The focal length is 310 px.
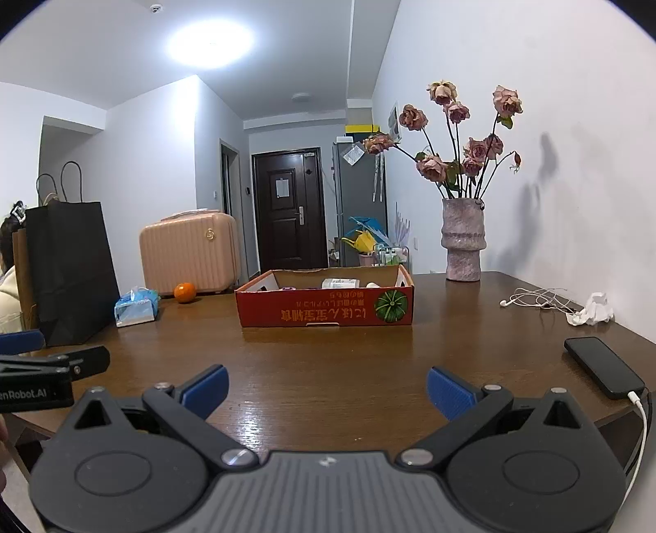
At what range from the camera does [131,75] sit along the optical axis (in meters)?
2.057

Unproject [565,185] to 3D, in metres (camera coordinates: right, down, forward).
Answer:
(0.582, -0.273, 0.548)

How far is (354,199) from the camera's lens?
10.884 feet

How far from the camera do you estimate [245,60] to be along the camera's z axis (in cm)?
242.1

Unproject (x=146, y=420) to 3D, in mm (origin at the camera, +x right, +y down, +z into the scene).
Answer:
(-56, 38, 75)

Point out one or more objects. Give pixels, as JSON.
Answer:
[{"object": "black phone", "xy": [603, 367]}]

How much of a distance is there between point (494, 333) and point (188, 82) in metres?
3.678

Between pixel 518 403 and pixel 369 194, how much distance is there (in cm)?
345.2

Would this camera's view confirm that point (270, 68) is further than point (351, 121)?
No

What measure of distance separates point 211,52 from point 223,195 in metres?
2.006

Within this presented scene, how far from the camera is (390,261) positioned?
7.464ft

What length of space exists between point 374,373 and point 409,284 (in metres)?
0.234

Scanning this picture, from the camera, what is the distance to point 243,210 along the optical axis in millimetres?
4596

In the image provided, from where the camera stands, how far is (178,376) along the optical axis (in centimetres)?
38.7

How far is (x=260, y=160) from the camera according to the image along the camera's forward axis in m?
4.860

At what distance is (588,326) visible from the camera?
0.422 m

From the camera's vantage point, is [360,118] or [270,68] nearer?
[270,68]

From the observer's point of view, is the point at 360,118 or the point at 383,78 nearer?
the point at 383,78
